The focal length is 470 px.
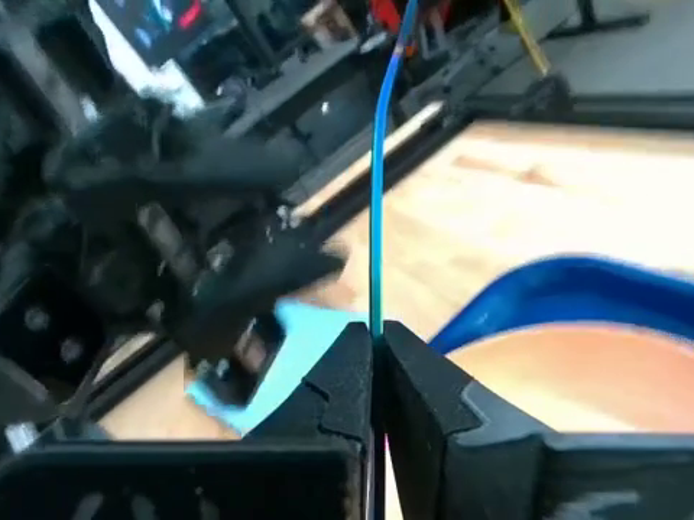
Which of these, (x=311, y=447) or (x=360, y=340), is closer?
(x=311, y=447)

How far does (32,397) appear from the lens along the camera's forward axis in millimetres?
169

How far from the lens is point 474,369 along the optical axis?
12.93 inches

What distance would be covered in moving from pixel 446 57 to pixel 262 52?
231.4 cm

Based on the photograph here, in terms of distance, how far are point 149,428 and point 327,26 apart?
2.589m

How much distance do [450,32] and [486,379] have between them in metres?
3.447

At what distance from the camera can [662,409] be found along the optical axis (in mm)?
258

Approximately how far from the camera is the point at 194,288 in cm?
19.4

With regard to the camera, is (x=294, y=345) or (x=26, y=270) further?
(x=294, y=345)

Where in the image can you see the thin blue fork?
(378, 159)

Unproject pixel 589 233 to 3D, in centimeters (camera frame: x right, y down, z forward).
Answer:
(20.7, -2.3, 40.6)

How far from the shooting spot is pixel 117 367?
2.257 feet

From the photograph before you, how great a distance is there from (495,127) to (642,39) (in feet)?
8.529

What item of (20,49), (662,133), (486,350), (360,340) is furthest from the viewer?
(662,133)

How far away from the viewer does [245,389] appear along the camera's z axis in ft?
0.771

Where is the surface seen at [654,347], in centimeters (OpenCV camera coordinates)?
(17.1, 4.9, 26.4)

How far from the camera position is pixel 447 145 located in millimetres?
699

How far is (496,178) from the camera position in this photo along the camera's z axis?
0.553 m
